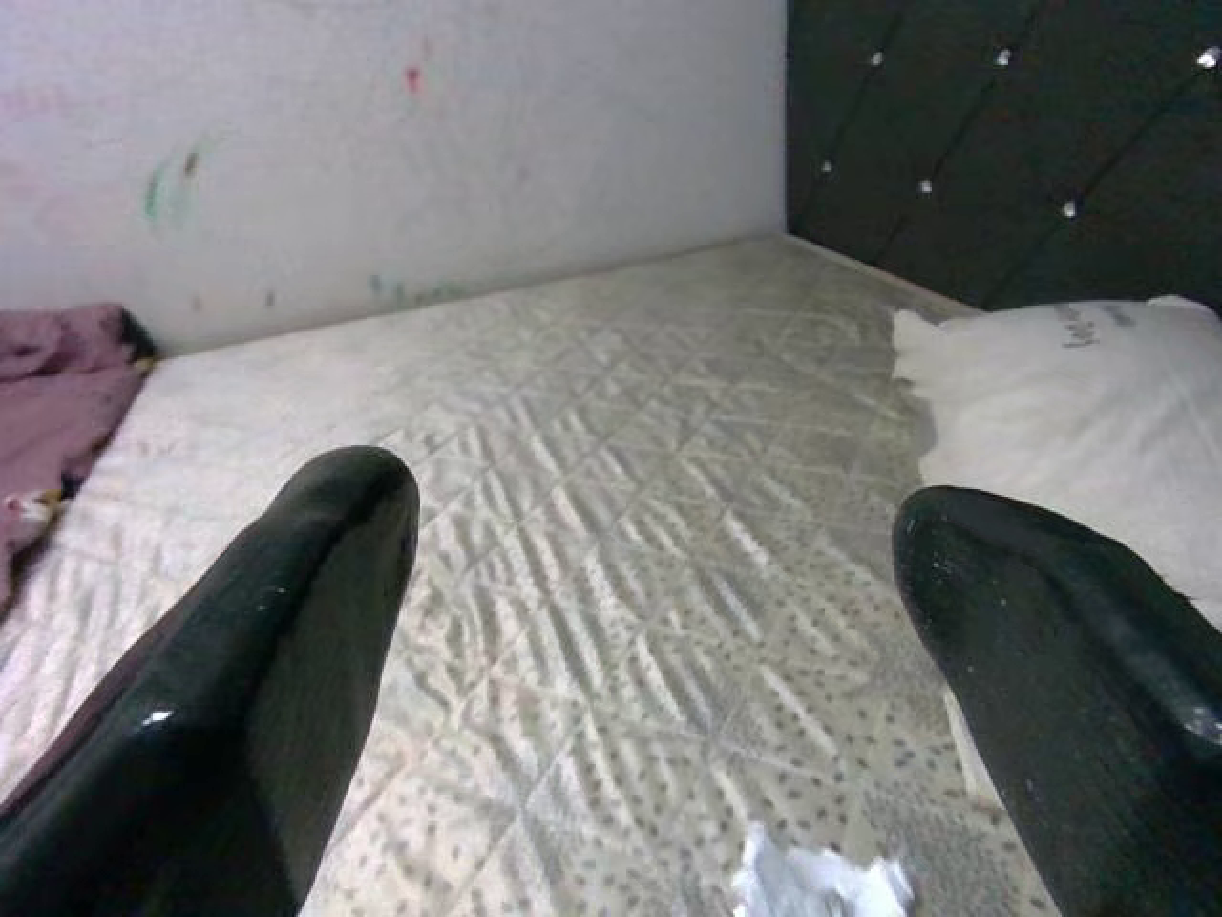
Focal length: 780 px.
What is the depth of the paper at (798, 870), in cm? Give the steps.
Physical span ≈ 9.3 cm
Endpoints: (737, 870), (904, 870)
Span in pixels = 904 − 737 = 167 px
Depth = focal length × physical span / span in pixels = 780 × 9.3 / 167 = 43.4 cm
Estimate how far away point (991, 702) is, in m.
0.08
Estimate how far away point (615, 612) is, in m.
0.66
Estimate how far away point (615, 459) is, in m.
0.87
